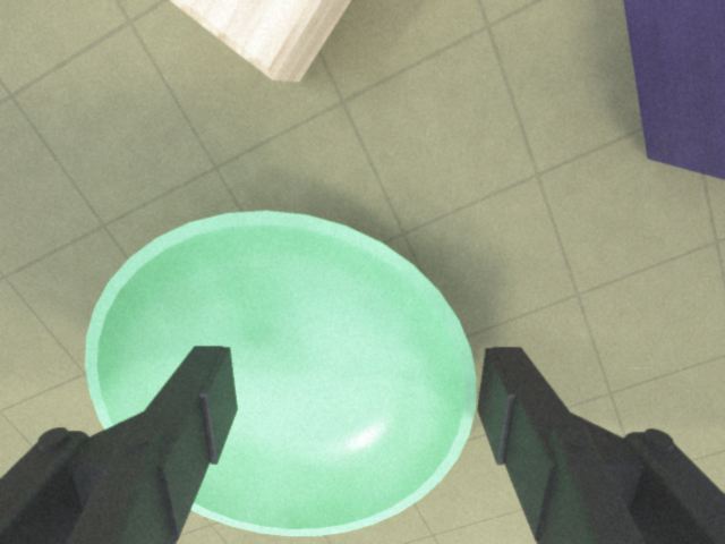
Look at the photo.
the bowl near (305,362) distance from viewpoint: 0.133 meters
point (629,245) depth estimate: 0.120 meters
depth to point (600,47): 0.102 meters
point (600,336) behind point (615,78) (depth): 0.026 meters
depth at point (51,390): 0.146 meters
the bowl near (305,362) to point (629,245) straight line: 0.096 meters
